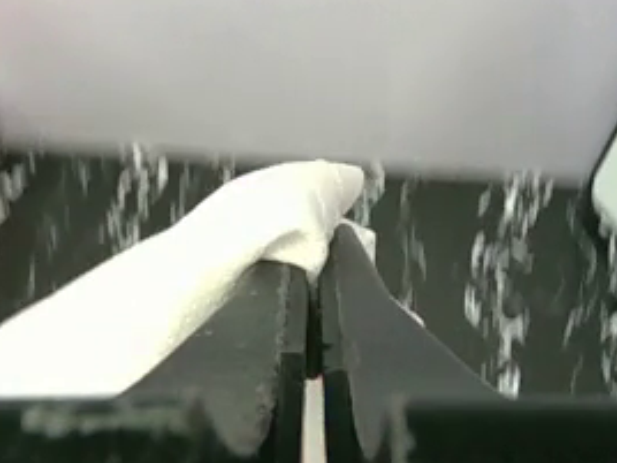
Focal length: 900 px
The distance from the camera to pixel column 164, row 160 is 871 millimeters.
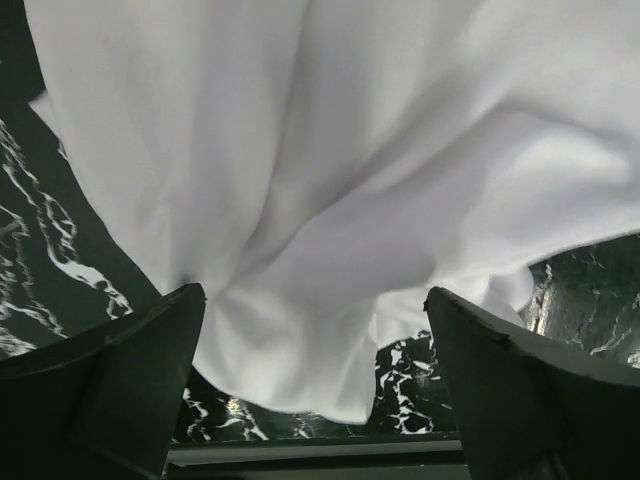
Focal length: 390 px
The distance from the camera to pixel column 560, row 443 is 69 millimeters.
